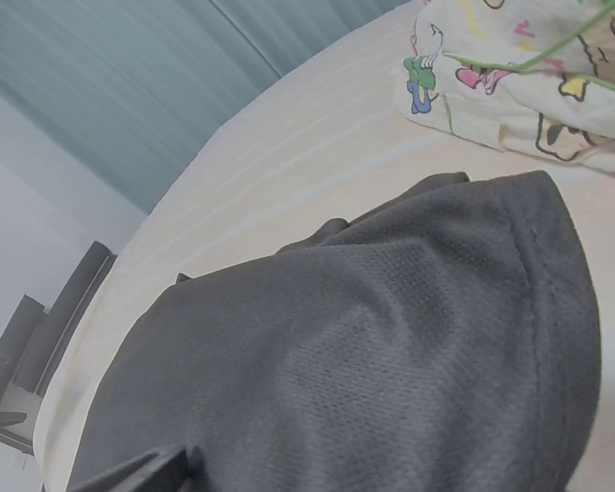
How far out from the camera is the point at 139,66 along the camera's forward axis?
1.44 meters

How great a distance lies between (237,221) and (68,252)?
7.570 feet

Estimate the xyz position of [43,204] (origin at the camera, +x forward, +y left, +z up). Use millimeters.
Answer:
(1656, 1942, 411)

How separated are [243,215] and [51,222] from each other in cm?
242.9

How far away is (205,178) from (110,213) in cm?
201.3

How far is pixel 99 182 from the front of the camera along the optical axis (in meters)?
2.02

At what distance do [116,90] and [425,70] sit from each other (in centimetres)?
209.4

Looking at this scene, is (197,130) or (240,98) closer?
(240,98)

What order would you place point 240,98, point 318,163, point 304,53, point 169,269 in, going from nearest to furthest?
point 318,163
point 169,269
point 304,53
point 240,98

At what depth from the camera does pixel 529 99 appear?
100mm

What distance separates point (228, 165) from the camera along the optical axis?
0.50 meters

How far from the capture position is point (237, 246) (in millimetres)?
239

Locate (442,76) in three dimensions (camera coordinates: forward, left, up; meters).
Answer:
(0.141, -0.072, 0.095)

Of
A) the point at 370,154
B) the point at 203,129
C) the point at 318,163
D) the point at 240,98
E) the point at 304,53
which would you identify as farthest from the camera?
the point at 203,129

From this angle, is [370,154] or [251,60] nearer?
[370,154]

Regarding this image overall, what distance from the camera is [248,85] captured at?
1505 mm

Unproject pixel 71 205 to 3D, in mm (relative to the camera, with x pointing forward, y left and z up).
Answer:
(1803, 1776, 391)

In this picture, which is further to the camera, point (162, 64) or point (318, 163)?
point (162, 64)

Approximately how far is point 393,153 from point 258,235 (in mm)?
116

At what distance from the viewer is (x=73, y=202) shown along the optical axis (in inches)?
71.51

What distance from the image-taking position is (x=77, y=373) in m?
0.37

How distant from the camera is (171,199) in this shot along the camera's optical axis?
2.459ft

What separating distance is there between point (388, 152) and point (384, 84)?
153mm
